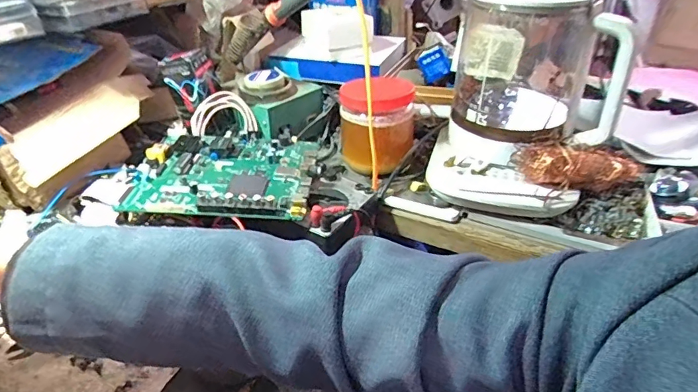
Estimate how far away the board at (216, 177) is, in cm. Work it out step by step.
Edges: (120, 172), (310, 183)
Physical size ≈ 21.7 cm
Size in the image = √((310 - 120)² + (183 - 172)²) = 190 px
Focal length ≈ 480 px
Depth = focal length · physical size / size in the image = 480 · 21.7 / 190 = 54.8 cm
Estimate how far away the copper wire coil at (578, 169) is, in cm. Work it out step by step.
Edges: (513, 158), (640, 176)
Physical size ≈ 14.1 cm
Size in the image = √((640 - 513)² + (176 - 158)²) = 128 px
Depth = focal length · physical size / size in the image = 480 · 14.1 / 128 = 52.9 cm
